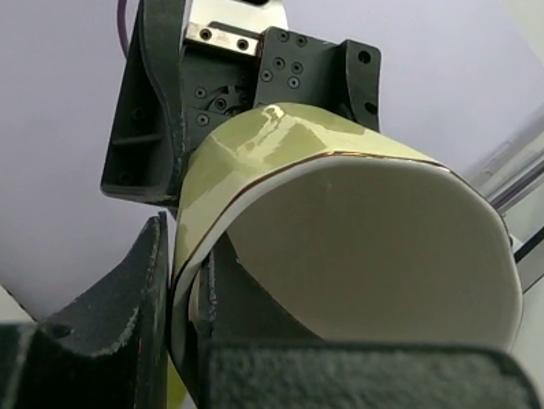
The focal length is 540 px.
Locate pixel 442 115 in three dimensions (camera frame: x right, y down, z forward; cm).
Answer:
(27.1, -14.4, 88.3)

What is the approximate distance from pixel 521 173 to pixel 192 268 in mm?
838

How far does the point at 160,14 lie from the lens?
233mm

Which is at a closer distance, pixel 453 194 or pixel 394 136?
pixel 453 194

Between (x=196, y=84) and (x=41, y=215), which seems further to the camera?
(x=41, y=215)

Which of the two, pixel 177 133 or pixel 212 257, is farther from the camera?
pixel 177 133

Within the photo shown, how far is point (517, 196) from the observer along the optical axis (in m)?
0.842

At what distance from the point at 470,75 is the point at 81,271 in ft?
2.297

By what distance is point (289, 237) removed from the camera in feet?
0.601

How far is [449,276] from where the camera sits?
0.152 meters

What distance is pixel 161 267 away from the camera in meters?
0.108

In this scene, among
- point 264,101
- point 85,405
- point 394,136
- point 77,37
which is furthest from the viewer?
point 394,136

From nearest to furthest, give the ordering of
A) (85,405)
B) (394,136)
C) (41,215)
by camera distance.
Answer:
1. (85,405)
2. (41,215)
3. (394,136)

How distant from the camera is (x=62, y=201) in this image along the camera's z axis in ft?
2.686

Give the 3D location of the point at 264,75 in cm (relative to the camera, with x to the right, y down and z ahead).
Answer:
(-0.4, -6.4, 26.5)

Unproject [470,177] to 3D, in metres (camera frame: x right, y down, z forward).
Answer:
(0.323, -0.046, 0.912)

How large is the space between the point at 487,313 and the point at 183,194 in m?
0.087

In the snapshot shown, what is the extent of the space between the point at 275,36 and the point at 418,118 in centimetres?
65.3

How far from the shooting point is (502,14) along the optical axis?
0.873 m

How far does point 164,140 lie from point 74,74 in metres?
0.659

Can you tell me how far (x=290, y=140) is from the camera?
132mm

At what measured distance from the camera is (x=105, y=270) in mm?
849

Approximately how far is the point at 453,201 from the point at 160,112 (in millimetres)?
132
